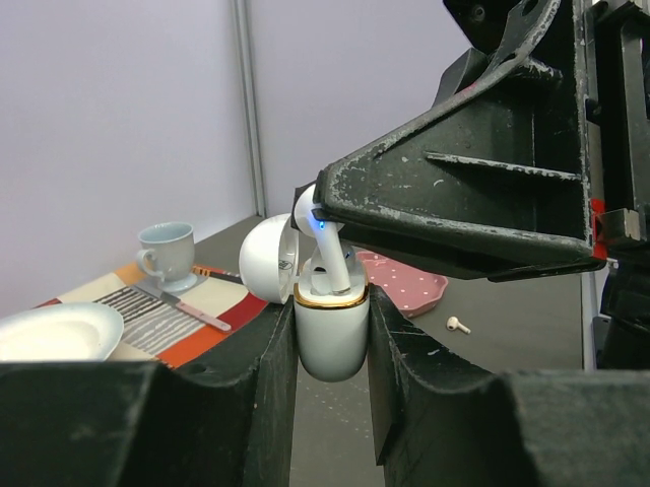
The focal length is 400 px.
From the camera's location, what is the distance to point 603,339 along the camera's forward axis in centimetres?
49.0

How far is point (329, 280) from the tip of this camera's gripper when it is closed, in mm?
37

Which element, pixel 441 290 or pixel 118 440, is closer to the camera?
pixel 118 440

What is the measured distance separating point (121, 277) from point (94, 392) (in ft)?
2.377

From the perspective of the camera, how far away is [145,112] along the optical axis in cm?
71.3

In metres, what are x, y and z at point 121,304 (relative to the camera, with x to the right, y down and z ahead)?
(-0.323, 0.094, 0.609)

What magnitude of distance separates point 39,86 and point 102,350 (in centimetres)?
39.3

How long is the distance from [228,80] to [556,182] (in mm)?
877

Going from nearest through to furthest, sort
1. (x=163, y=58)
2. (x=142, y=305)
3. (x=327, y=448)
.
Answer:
(x=327, y=448) → (x=142, y=305) → (x=163, y=58)

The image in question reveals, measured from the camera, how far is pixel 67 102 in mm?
597

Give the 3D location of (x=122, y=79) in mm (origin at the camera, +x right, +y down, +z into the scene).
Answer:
(-352, -279, 664)

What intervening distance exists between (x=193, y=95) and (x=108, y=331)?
0.509m

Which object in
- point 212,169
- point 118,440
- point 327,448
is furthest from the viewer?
point 212,169

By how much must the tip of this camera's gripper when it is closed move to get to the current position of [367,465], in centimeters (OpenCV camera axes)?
(3.3, 18.3, 21.0)

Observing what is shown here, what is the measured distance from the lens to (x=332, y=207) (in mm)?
101

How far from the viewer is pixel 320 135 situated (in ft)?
2.875

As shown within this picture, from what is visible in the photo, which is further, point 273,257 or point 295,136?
point 295,136

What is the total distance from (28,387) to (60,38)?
72.5cm

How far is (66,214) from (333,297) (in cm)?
66.7

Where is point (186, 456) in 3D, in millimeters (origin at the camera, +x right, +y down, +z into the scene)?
(-16, 24, 45)

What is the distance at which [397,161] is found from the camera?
0.112 metres

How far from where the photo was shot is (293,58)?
2.760 ft

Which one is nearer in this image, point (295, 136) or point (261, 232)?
point (261, 232)

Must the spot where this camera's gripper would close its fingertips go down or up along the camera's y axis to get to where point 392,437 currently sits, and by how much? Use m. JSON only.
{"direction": "down", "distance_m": 0.017}

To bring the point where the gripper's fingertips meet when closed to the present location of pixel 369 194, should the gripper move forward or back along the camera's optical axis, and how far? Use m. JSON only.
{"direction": "back", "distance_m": 0.043}

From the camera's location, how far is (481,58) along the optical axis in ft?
0.582

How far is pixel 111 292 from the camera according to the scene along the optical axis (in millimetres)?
639
